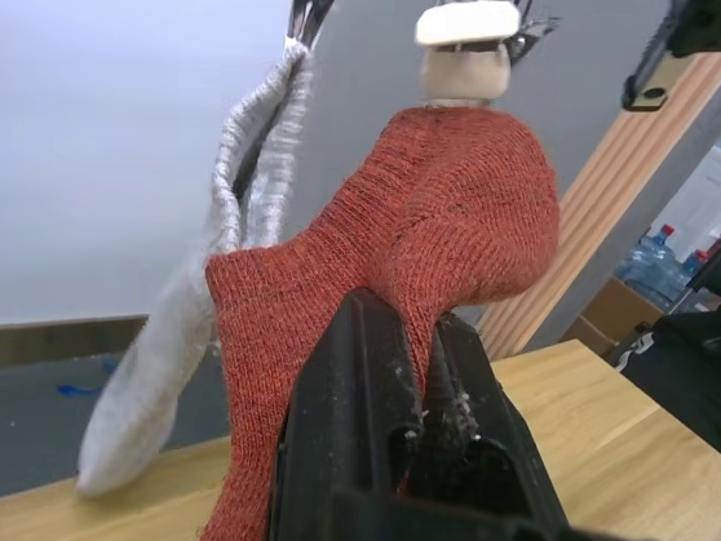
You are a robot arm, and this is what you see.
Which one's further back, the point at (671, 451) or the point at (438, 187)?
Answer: point at (671, 451)
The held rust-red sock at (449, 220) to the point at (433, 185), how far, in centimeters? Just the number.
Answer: 1.1
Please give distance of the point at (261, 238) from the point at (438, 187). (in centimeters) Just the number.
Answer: 6.2
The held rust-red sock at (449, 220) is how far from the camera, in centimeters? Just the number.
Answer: 9.8
